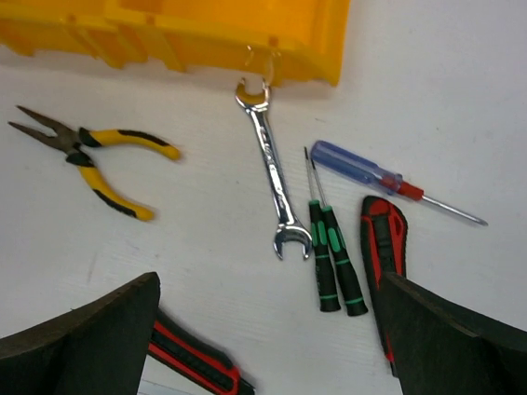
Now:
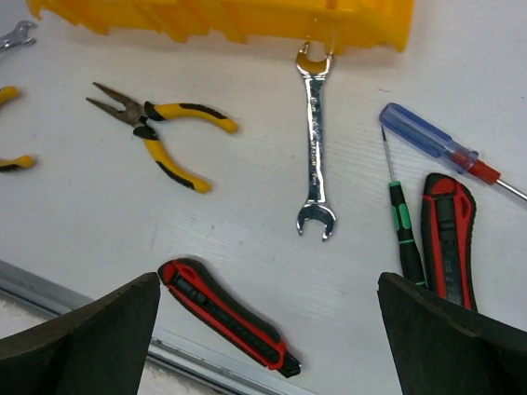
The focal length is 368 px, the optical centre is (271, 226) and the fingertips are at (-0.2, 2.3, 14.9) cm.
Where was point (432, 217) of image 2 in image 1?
[371, 236]
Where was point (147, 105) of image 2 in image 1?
[82, 131]
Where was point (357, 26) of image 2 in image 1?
[295, 62]
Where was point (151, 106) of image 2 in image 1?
[86, 132]
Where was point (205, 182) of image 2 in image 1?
[147, 210]
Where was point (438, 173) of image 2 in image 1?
[372, 196]
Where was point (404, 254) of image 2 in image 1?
[341, 274]
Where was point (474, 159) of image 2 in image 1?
[400, 181]
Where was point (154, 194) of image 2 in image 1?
[90, 224]
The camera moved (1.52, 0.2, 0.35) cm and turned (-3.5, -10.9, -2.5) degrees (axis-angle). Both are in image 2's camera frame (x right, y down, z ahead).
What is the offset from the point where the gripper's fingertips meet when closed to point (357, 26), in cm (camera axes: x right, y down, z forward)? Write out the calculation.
In image 1: (295, 62)
Lens distortion: small
Without the rotation = (295, 62) rotated by (3.5, 10.9, 2.5) degrees = (377, 31)
Parallax in x = 377 - 357 = 20 px
Pixels from centre = 377 - 271 = 106 px
Depth = (focal length * move right - pixels from centre * move ahead) / parallax = (368 * 1.52 - 106 * 0.35) / 20 = (559.36 - 37.1) / 20 = 522.26 / 20 = 26.1 cm
Right of the camera = (x - centre x) * depth / focal length = (357 - 271) * 26.1 / 368 = 6.1 cm
Down from the camera = (y - centre y) * depth / focal length = (26 - 226) * 26.1 / 368 = -14.2 cm
From the fingertips = (right, down, depth) - fingertips = (6.1, -14.2, 26.1) - (-0.2, 2.3, 14.9) = (6.3, -16.5, 11.2) cm
Is that point where the fingertips would close? no
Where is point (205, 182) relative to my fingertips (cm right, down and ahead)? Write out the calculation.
In image 1: (147, 210)
Lens distortion: small
Without the rotation = (147, 210) rotated by (3.5, 10.9, 2.5) degrees = (222, 185)
Parallax in x = 222 - 205 = 17 px
Pixels from centre = 222 - 271 = -49 px
Depth = (focal length * move right - pixels from centre * move ahead) / parallax = (368 * 1.52 - (-49) * 0.35) / 17 = (559.36 - (-17.15)) / 17 = 576.51 / 17 = 33.9 cm
Right of the camera = (x - centre x) * depth / focal length = (205 - 271) * 33.9 / 368 = -6.1 cm
Down from the camera = (y - centre y) * depth / focal length = (182 - 226) * 33.9 / 368 = -4.1 cm
From the fingertips = (right, down, depth) - fingertips = (-6.1, -4.1, 33.9) - (-0.2, 2.3, 14.9) = (-5.9, -6.4, 19.0) cm
Is that point where the fingertips would close? no
